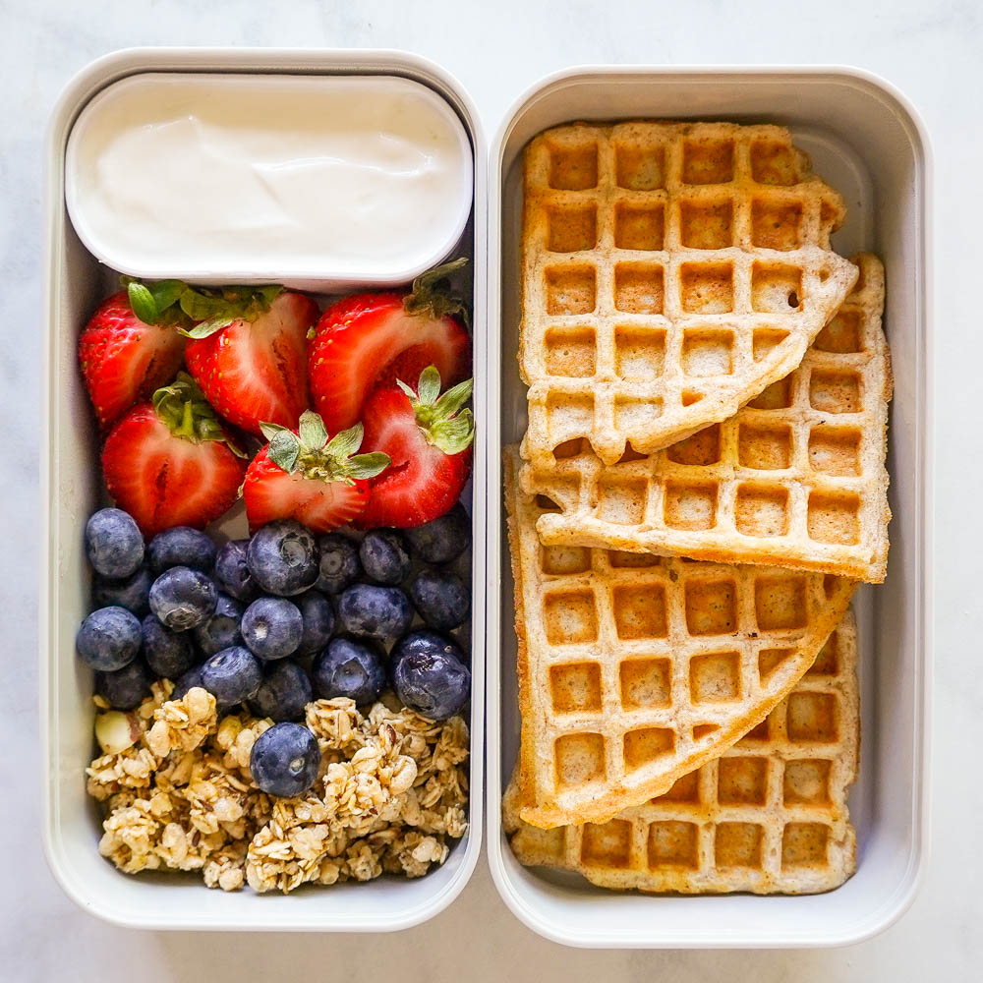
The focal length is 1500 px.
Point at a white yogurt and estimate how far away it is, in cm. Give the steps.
Pixel: (269, 177)
Endpoints: (66, 174), (470, 180)
Size in pixels = sqrt((470 - 66)^2 + (180 - 174)^2) = 404 px
Physical size ≈ 8.4 cm
Depth = focal length * physical size / size in pixels = 1500 * 8.4 / 404 = 31.2 cm
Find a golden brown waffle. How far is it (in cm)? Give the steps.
Pixel: (647, 663)
Endpoints: (520, 707), (853, 586)
Size in pixels = sqrt((853 - 520)^2 + (707 - 586)^2) = 354 px
Physical size ≈ 7.5 cm
Depth = focal length * physical size / size in pixels = 1500 * 7.5 / 354 = 31.8 cm
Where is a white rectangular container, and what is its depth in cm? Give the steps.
Pixel: (81, 496)
Endpoints: (199, 48), (210, 927)
Size in pixels = sqrt((210 - 199)^2 + (927 - 48)^2) = 879 px
Physical size ≈ 18.5 cm
Depth = focal length * physical size / size in pixels = 1500 * 18.5 / 879 = 31.6 cm
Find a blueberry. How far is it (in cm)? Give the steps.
Pixel: (430, 674)
Endpoints: (405, 637), (455, 713)
Size in pixels = sqrt((455 - 405)^2 + (713 - 637)^2) = 91 px
Physical size ≈ 1.9 cm
Depth = focal length * physical size / size in pixels = 1500 * 1.9 / 91 = 31.3 cm
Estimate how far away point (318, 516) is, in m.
0.323
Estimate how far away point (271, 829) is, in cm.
31.4
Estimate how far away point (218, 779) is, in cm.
32.0
